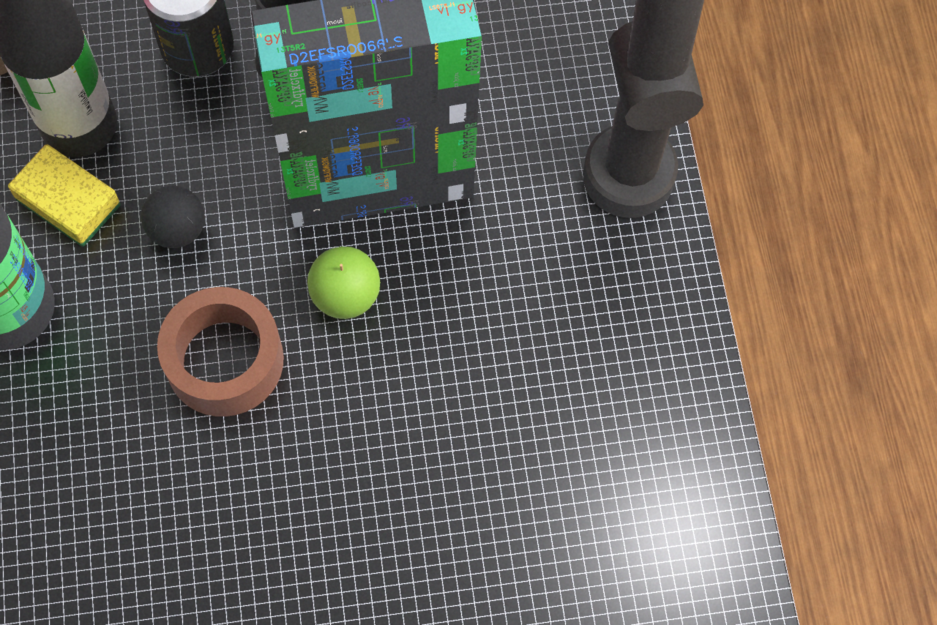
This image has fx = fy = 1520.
further back: the spot at 188,157 or the box near 371,103: the spot at 188,157
depth reading for the ball near 173,216: 1.40 metres
the spot at 375,39/the sponge near 64,195 closer to camera: the spot at 375,39
